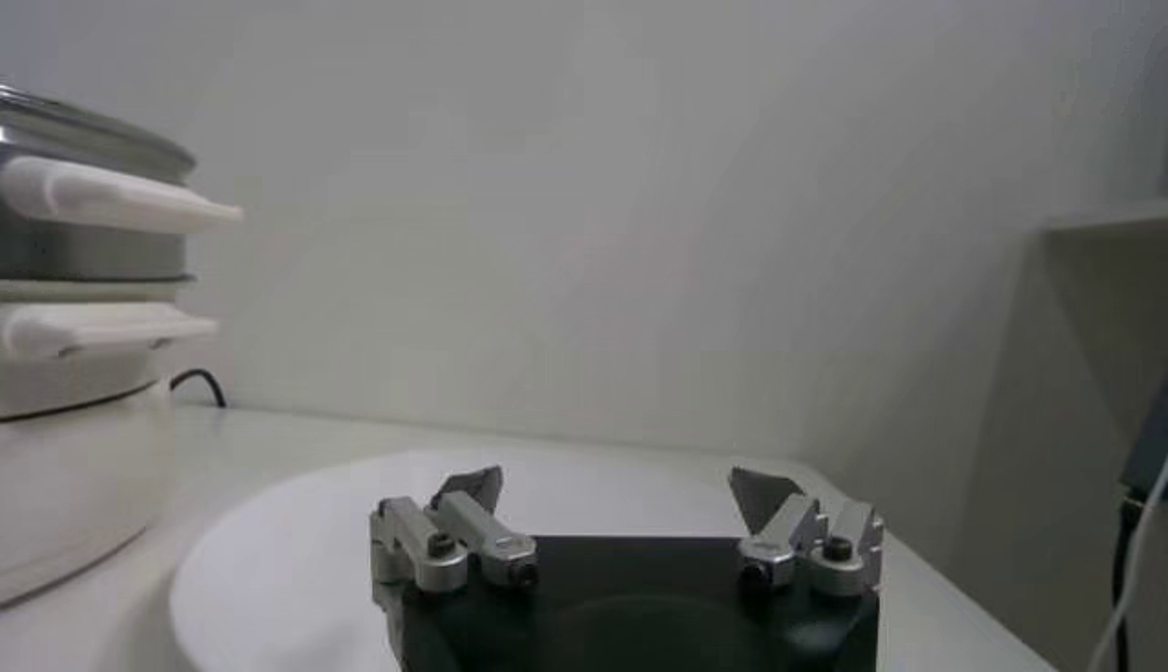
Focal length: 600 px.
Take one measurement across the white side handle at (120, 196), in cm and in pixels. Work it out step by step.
True size: about 2.3 cm
Edges: (116, 226), (124, 174)
Size in the image = sqrt((124 - 116)^2 + (226 - 174)^2) = 53 px
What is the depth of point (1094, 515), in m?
0.657
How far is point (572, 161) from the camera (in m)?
0.611
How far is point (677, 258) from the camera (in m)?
0.622
